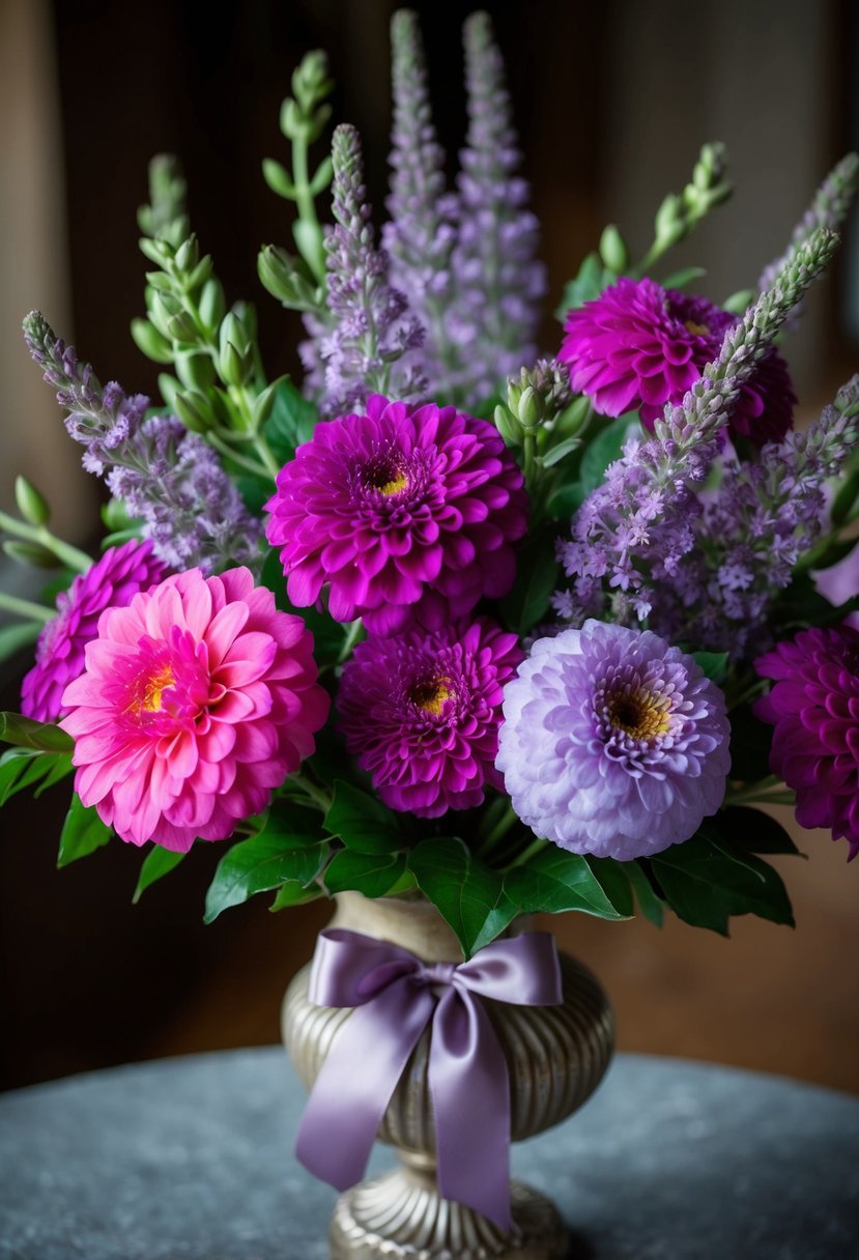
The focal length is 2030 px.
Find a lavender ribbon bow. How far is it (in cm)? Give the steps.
Position in the image: (450, 1066)
Edges: (351, 1184), (442, 963)
Apparent size = sqrt((442 - 351)**2 + (1184 - 963)**2) = 239 px
Physical size ~ 10.6 cm
Depth = focal length * physical size / apparent size = 2030 * 10.6 / 239 = 90.0 cm
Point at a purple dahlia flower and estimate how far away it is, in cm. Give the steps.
Position in the image: (399, 515)
Edges: (268, 536), (523, 493)
Apparent size = sqrt((523 - 268)**2 + (536 - 493)**2) = 259 px
Physical size ~ 10.1 cm
Depth = focal length * physical size / apparent size = 2030 * 10.1 / 259 = 79.2 cm
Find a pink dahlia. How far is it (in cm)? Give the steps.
Position in the image: (193, 710)
Edges: (117, 833), (263, 589)
Apparent size = sqrt((263 - 117)**2 + (833 - 589)**2) = 284 px
Physical size ~ 10.9 cm
Depth = focal length * physical size / apparent size = 2030 * 10.9 / 284 = 77.9 cm
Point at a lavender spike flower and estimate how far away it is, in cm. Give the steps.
Position in the image: (671, 462)
Edges: (573, 618), (823, 228)
Apparent size = sqrt((823 - 573)**2 + (618 - 228)**2) = 463 px
Physical size ~ 18.4 cm
Depth = focal length * physical size / apparent size = 2030 * 18.4 / 463 = 80.7 cm
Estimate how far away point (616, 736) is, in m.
0.765
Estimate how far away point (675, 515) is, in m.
0.816
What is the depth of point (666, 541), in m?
0.821
